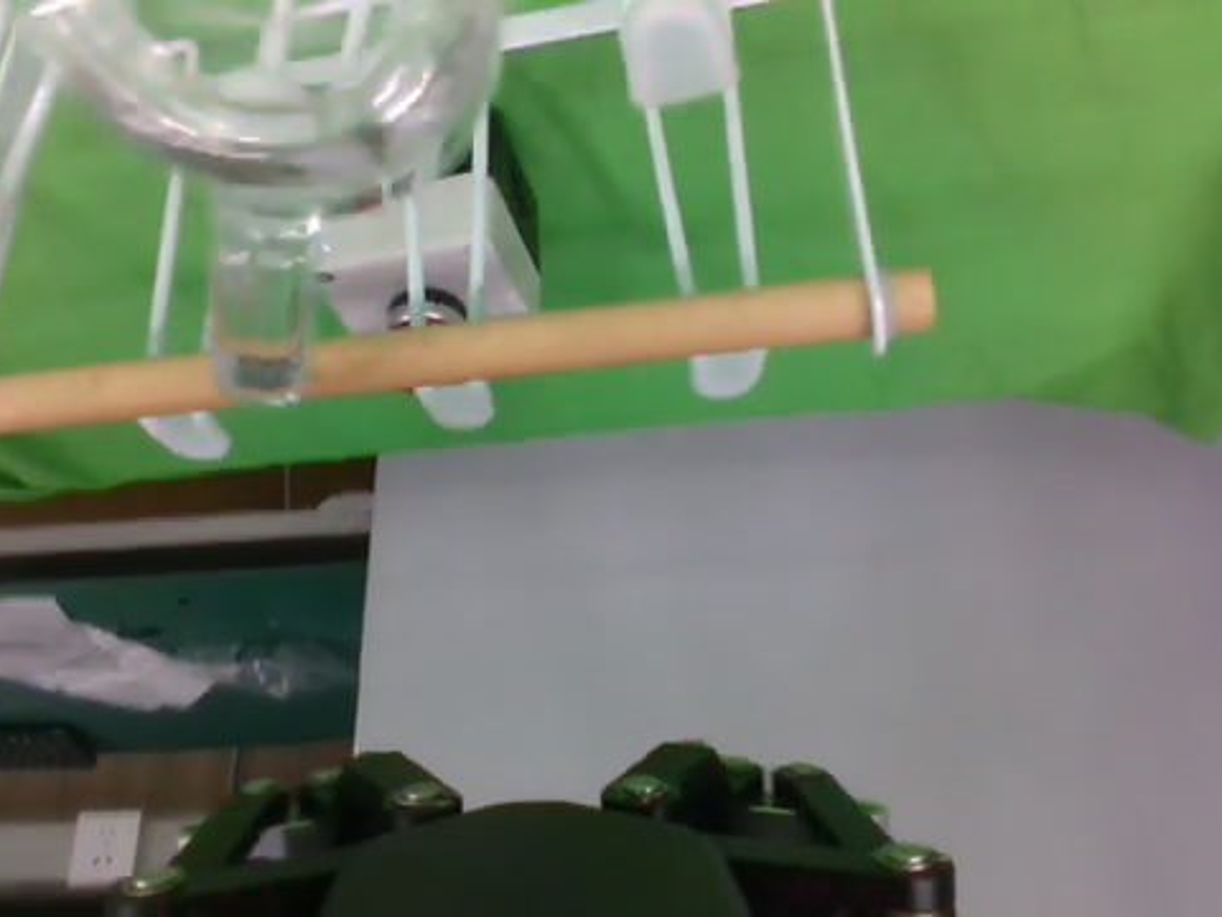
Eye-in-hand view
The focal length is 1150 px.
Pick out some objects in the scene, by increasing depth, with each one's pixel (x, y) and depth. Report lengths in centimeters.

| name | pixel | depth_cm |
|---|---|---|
| clear plastic bag | [291, 668] | 110.6 |
| white power socket | [105, 844] | 122.5 |

